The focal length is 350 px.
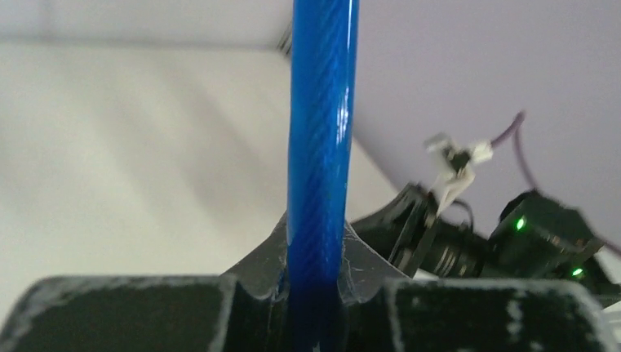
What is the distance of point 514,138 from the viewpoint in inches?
27.52

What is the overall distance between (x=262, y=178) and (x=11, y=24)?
43.8 centimetres

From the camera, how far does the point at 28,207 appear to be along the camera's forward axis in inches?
16.34

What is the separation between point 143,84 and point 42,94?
0.153 m

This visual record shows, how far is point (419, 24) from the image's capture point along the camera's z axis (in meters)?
0.760

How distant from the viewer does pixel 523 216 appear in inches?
11.41

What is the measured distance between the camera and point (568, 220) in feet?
0.960

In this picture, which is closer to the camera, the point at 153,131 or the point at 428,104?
the point at 153,131

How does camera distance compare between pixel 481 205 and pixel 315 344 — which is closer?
pixel 315 344

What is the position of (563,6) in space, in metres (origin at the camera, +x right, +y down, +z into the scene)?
(0.444, -0.296, 0.594)

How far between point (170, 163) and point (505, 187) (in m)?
0.662

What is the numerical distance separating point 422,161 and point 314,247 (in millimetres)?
808

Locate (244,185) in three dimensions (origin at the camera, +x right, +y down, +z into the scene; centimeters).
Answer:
(-11.3, 1.7, 60.7)

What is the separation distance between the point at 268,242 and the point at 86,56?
65.8 cm

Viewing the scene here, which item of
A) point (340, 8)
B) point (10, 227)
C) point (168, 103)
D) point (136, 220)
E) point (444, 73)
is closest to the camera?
point (340, 8)

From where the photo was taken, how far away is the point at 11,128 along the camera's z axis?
1.513 ft

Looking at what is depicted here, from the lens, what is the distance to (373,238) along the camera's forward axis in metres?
0.352

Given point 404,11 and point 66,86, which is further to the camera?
point 404,11

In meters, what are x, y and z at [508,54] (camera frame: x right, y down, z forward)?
(0.386, -0.237, 0.665)

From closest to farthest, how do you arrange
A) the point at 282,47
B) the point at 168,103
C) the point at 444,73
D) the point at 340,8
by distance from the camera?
the point at 340,8 → the point at 168,103 → the point at 444,73 → the point at 282,47

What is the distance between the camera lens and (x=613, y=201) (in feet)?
2.041

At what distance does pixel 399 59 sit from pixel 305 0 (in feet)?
2.650

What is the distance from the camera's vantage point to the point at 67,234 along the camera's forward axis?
41.8cm
